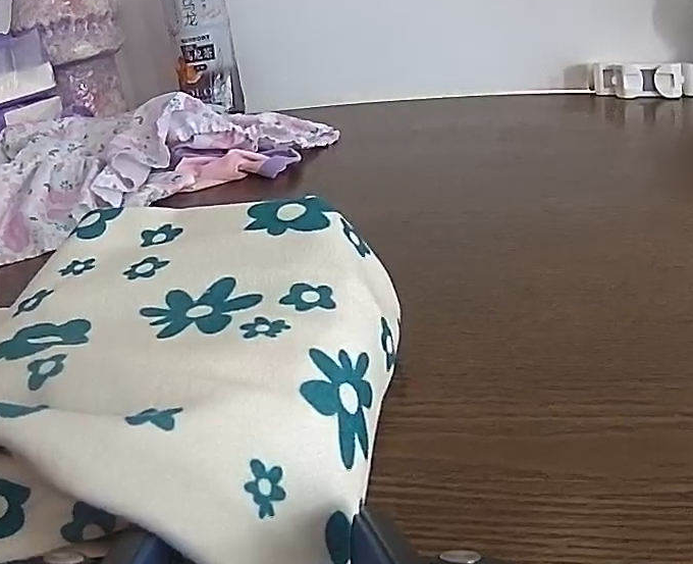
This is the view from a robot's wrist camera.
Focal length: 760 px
- less depth (the spot at pixel (147, 17) vs the spot at pixel (221, 469)): The spot at pixel (221, 469).
- the spot at pixel (649, 263) camera range: 32.5 cm.
- point-to-point distance the spot at pixel (147, 17)–the spot at pixel (221, 469): 74.4 cm.
- lens-to-spot at pixel (255, 518) distance: 13.3 cm.
